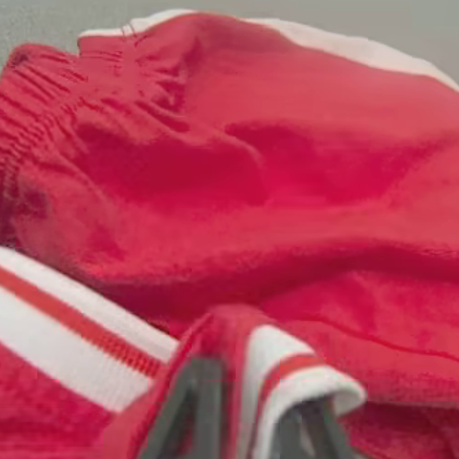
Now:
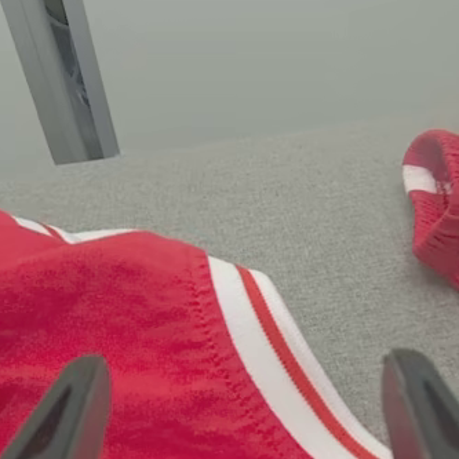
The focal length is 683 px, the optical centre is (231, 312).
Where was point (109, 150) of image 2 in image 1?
out of view
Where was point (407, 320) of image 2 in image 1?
out of view
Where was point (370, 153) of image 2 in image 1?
out of view
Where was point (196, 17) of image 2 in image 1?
out of view
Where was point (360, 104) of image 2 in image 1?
out of view
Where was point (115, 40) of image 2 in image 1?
out of view
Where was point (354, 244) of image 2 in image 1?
out of view
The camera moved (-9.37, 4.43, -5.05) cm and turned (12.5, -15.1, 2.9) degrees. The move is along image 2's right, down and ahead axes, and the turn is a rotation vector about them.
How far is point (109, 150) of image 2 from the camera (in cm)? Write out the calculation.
Match in image 1: out of view, so can't triangulate
Depth ≈ 69.9 cm
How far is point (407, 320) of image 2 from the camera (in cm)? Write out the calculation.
Match in image 1: out of view, so can't triangulate
Depth ≈ 23.8 cm
